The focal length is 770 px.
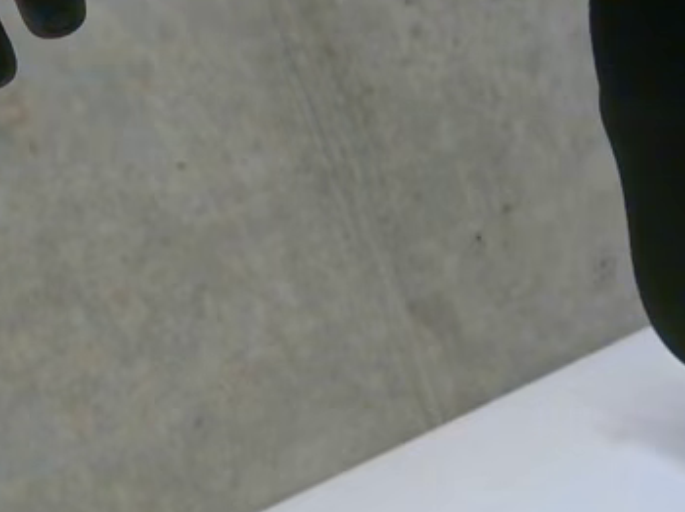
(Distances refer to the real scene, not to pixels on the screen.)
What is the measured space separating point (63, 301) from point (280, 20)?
1.020 feet

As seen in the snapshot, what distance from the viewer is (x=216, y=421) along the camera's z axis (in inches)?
27.01

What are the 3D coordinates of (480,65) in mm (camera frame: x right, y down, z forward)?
(128, -179, 731)

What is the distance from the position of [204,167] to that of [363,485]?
0.31 meters

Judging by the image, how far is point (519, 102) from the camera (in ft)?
2.44

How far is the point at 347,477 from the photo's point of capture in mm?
705

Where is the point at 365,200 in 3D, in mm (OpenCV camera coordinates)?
(19, -51, 710)

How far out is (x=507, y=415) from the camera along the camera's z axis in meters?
0.72

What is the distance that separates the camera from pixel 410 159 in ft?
2.36

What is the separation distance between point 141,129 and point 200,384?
230 mm

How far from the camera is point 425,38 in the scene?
71.4cm

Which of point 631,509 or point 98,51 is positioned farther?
point 98,51

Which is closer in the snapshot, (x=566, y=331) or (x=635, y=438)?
(x=635, y=438)

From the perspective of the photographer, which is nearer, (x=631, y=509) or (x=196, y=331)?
(x=631, y=509)

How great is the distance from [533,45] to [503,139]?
93 millimetres

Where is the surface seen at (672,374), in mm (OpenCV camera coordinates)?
(284, 103, 686)

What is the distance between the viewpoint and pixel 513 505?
1.880ft

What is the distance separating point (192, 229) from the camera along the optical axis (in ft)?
2.19

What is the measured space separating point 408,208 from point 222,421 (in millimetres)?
259

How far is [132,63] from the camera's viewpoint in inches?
25.35

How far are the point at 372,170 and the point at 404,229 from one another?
2.45 inches

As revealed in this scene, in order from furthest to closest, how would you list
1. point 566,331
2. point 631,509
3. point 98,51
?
point 566,331 > point 98,51 > point 631,509

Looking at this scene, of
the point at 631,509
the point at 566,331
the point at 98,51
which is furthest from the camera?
the point at 566,331
